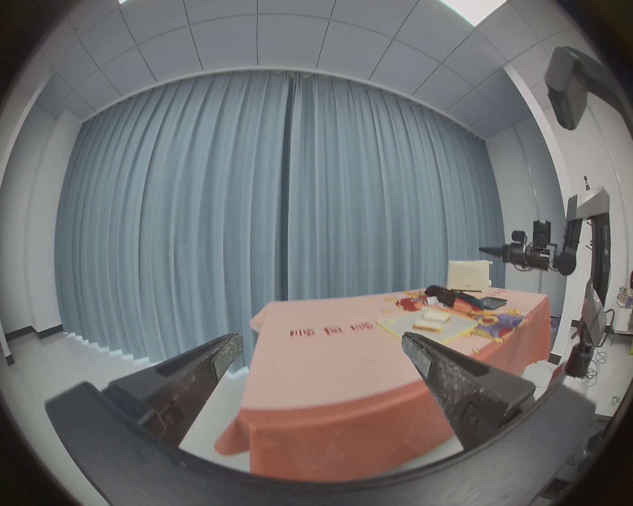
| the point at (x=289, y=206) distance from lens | 1.20 metres |
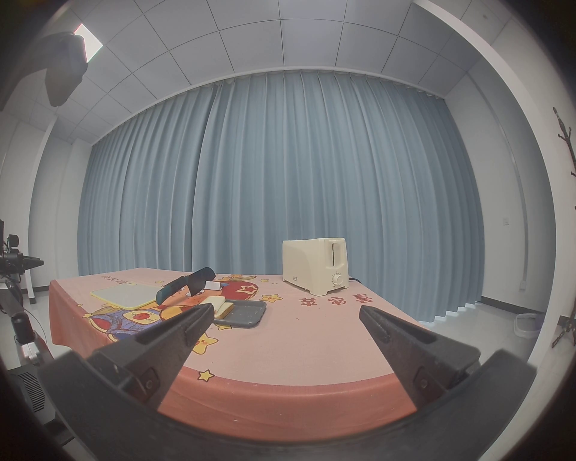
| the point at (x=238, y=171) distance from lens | 1.25 metres |
